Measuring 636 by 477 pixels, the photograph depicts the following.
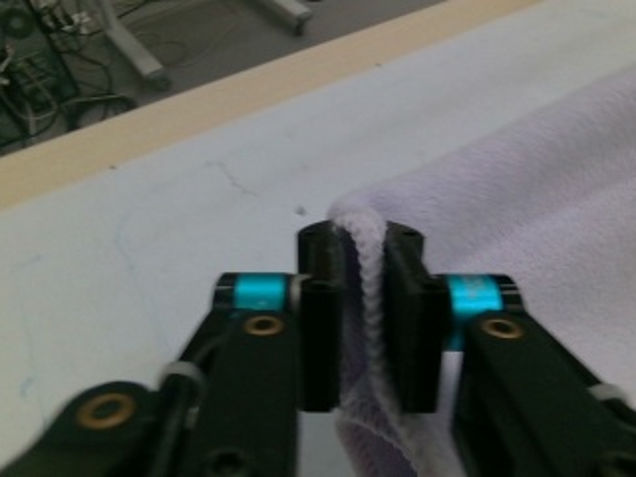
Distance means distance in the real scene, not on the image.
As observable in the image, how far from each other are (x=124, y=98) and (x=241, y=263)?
55.03 inches

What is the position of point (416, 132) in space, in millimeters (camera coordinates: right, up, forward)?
(62, 67, 273)

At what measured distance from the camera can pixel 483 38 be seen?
1.112 feet

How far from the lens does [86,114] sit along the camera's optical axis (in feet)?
4.43

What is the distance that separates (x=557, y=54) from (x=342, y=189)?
0.697ft

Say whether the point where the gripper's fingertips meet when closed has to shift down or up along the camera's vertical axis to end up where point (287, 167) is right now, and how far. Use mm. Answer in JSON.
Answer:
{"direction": "up", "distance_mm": 50}

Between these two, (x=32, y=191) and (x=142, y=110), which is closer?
(x=32, y=191)

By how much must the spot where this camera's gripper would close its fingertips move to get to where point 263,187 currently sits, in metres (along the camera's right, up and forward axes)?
(-0.040, 0.037, 0.134)

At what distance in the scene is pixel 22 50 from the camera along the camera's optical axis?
4.129 ft

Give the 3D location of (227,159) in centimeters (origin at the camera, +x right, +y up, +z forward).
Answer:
(-5.5, 4.8, 26.4)

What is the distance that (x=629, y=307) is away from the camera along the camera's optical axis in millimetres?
192

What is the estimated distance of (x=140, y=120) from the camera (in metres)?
0.32

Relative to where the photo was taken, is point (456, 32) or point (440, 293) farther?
point (456, 32)

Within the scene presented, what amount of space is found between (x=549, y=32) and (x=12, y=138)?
147.3cm

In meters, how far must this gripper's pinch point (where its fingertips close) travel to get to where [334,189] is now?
0.14

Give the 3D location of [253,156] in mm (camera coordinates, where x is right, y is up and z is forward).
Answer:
(-39, 51, 265)

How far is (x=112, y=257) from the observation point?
0.726 feet

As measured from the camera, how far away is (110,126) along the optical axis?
0.31 metres

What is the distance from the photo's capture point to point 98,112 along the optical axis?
4.453 feet

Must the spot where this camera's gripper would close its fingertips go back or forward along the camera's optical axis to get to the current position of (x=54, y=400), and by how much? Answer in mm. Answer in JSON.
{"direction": "forward", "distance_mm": 65}

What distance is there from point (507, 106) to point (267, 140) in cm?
16.1

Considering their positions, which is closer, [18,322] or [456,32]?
[18,322]

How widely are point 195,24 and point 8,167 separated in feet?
5.35

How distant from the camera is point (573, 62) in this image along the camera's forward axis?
315 millimetres

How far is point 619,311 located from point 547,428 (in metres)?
0.17

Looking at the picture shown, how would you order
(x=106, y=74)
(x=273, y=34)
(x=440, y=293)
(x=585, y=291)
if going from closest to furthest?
(x=440, y=293)
(x=585, y=291)
(x=106, y=74)
(x=273, y=34)

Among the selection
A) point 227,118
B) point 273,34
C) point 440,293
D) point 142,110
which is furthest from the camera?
point 273,34
